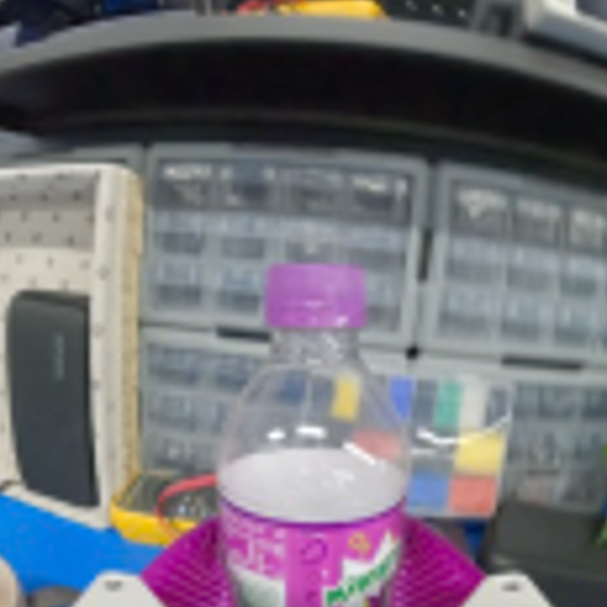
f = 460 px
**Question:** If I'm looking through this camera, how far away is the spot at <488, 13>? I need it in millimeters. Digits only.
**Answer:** 303

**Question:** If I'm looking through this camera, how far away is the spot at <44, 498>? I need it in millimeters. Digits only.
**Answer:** 407

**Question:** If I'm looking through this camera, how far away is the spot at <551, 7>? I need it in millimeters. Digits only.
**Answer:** 219

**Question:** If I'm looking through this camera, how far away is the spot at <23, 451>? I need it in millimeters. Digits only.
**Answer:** 396

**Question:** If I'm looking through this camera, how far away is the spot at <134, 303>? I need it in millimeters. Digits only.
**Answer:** 433

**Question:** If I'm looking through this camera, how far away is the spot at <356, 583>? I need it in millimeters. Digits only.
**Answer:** 101

